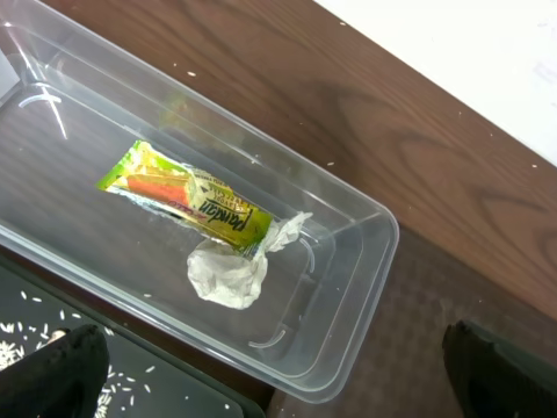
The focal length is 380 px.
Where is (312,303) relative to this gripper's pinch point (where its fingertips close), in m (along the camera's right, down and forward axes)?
(0.031, 0.047, 0.226)

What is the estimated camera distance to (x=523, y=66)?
0.386 m

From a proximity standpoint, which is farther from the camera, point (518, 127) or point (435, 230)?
point (518, 127)

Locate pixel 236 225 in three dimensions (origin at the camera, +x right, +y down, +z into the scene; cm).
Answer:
(-3.3, 1.3, 29.1)

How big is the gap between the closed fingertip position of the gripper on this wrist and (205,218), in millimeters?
203

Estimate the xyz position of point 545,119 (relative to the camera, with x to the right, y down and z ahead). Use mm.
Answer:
(300, -101, 423)

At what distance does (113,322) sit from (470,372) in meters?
0.269

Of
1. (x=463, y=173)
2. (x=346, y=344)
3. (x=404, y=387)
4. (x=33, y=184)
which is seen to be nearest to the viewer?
(x=346, y=344)

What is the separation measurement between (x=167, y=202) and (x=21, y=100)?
152 millimetres

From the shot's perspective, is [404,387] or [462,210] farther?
[462,210]

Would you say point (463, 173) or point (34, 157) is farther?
point (463, 173)

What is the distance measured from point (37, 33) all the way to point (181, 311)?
0.226 meters

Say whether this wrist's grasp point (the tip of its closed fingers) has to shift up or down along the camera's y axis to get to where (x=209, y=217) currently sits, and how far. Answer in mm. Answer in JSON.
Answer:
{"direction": "up", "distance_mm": 27}

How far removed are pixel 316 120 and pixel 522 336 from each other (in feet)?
0.997

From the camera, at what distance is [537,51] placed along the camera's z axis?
1.209ft

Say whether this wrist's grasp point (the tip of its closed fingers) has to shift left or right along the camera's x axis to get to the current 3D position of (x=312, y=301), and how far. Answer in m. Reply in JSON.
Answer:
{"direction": "right", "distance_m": 0.031}

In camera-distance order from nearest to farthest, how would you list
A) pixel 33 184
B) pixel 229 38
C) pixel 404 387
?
1. pixel 33 184
2. pixel 404 387
3. pixel 229 38

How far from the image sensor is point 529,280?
405 millimetres

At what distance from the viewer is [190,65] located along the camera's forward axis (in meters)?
0.366

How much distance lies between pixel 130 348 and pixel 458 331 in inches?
10.20

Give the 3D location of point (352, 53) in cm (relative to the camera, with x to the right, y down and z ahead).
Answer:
(8.3, -17.6, 42.7)

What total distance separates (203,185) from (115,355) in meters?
0.144

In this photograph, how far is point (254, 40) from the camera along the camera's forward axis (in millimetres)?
396

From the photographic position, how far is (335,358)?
226 millimetres

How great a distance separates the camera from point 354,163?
0.386 meters

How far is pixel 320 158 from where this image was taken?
14.83 inches

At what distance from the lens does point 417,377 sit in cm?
33.9
